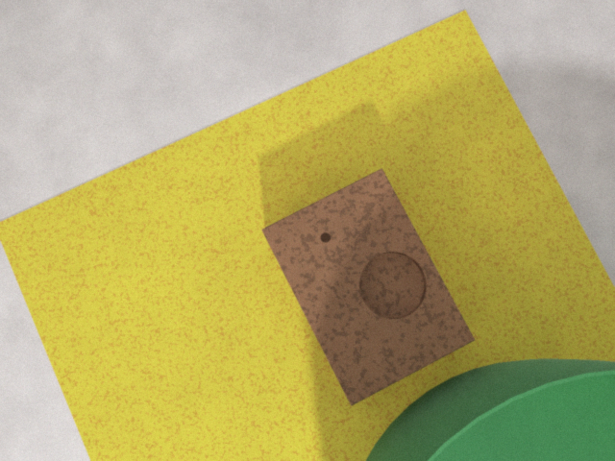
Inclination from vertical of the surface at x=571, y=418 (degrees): 90
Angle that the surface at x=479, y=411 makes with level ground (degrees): 89
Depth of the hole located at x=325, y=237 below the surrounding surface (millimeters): 6
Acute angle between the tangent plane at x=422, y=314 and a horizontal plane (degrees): 1
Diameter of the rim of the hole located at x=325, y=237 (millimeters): 5
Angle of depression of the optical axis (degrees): 83
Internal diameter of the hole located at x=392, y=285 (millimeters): 30
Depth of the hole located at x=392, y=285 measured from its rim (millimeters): 6
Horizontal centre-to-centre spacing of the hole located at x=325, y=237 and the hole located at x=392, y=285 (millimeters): 37
